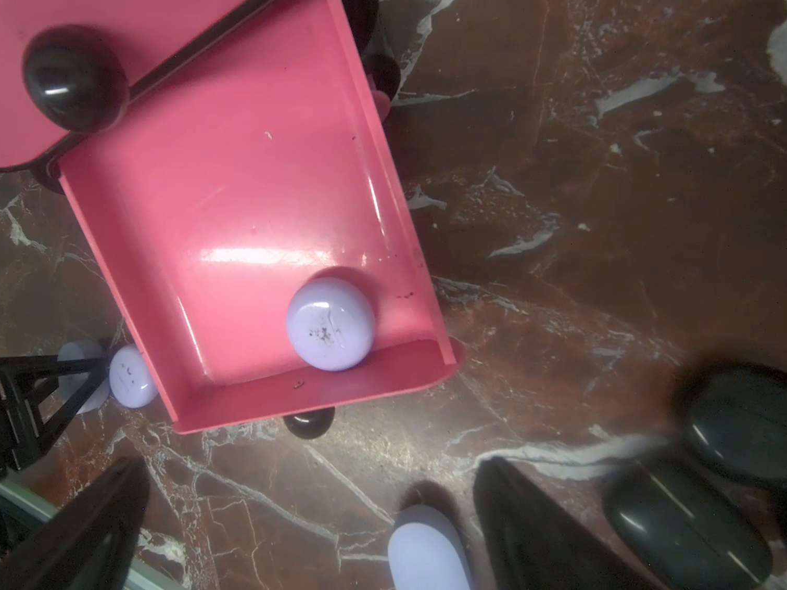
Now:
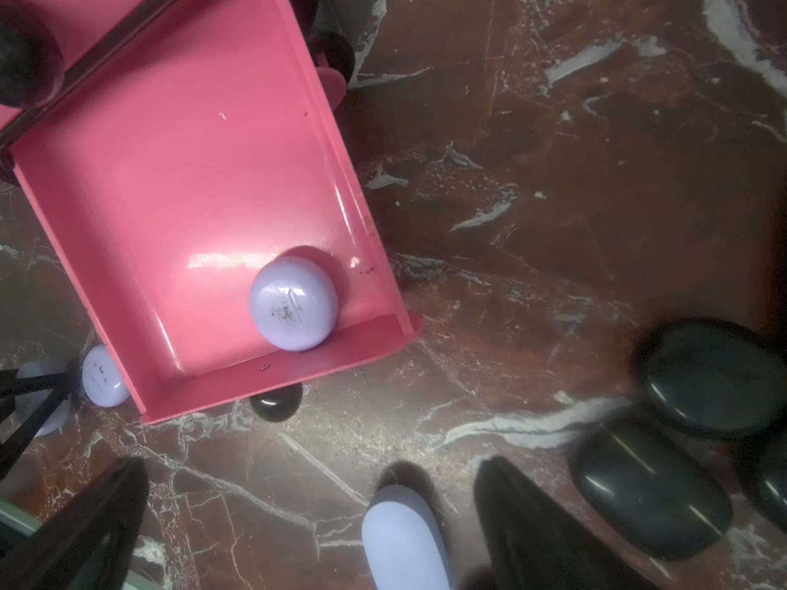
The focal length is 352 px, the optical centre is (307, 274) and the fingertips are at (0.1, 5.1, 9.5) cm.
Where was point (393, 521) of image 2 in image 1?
[419, 540]
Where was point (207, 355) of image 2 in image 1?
[239, 365]
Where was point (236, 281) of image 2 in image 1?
[272, 297]
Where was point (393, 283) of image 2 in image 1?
[437, 313]
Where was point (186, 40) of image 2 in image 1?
[235, 59]
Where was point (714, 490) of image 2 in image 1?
[753, 536]
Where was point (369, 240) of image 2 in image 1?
[417, 270]
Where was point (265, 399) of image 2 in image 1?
[297, 416]
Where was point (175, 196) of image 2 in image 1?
[215, 210]
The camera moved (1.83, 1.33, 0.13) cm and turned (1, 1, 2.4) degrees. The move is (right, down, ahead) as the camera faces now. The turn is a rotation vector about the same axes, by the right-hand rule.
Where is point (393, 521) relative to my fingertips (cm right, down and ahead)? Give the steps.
In image 1: (419, 540)
Lens distortion: small
With the camera's turn undone = (419, 540) rotated by (-1, -1, -2.4) degrees = (425, 543)
Shift in x = 425 - 393 = 32 px
Pixels from centre = 425 - 307 = 118 px
Depth = (focal length * move right - pixels from centre * move ahead) / shift = (352 * 1.83 - 118 * 0.13) / 32 = (644.16 - 15.34) / 32 = 628.82 / 32 = 19.7 cm
Right of the camera ≈ 4.8 cm
Down from the camera ≈ 12.9 cm
From the fingertips = (right, down, depth) - fingertips = (4.8, 12.9, 19.7) - (0.1, 5.1, 9.5) = (4.7, 7.8, 10.2) cm
Between the fingers? no
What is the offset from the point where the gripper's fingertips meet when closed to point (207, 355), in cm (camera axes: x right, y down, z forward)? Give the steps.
In image 1: (239, 365)
Lens distortion: small
With the camera's turn undone = (239, 365) rotated by (-1, -1, -2.4) degrees = (236, 375)
Shift in x = 236 - 207 = 29 px
Pixels from centre = 236 - 307 = -71 px
Depth = (focal length * move right - pixels from centre * move ahead) / shift = (352 * 1.83 - (-71) * 0.13) / 29 = (644.16 - (-9.23)) / 29 = 653.39 / 29 = 22.5 cm
Right of the camera ≈ -6.4 cm
Down from the camera ≈ 4.8 cm
From the fingertips = (right, down, depth) - fingertips = (-6.4, 4.8, 22.5) - (0.1, 5.1, 9.5) = (-6.5, -0.3, 13.0) cm
Between the fingers? no
